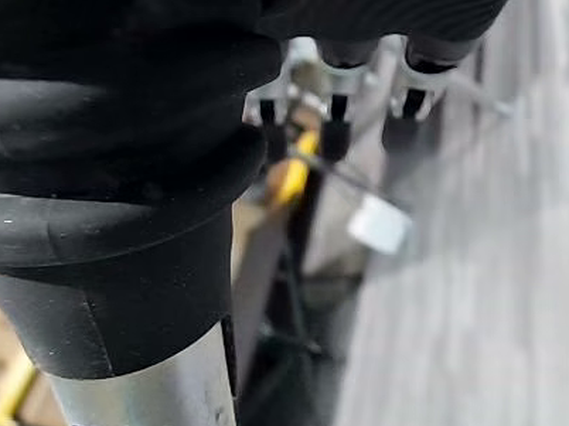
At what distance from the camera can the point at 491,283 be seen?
94.3cm

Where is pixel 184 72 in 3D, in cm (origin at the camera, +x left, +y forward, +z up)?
(1.3, 5.4, 1.8)

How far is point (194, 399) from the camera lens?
0.292ft

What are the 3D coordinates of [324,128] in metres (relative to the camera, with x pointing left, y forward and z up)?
(-0.018, 0.190, 0.038)

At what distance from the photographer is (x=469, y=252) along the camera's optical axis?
3.426 ft

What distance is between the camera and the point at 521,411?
2.540 feet

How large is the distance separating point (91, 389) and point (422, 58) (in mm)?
106

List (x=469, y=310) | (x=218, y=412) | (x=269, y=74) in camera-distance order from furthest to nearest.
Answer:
(x=469, y=310), (x=218, y=412), (x=269, y=74)

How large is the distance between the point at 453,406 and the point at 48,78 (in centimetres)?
103.2

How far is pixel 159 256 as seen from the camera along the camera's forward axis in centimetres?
6.7

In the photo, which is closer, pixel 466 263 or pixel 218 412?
pixel 218 412

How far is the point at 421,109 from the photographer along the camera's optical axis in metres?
0.168

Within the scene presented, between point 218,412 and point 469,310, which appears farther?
point 469,310

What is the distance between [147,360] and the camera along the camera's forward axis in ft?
0.254

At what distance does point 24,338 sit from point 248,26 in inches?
2.47

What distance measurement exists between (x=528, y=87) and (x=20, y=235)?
125.1cm

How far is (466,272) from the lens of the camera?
102.5 cm

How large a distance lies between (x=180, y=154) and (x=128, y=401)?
50 millimetres

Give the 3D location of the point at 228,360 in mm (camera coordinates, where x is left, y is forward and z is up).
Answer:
(12, 95, -33)

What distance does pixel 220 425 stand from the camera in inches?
3.90

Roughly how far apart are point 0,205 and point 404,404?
1.139m

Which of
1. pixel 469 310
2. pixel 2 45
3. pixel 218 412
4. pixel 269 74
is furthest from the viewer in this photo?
pixel 469 310

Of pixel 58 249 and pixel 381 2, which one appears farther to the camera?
pixel 381 2
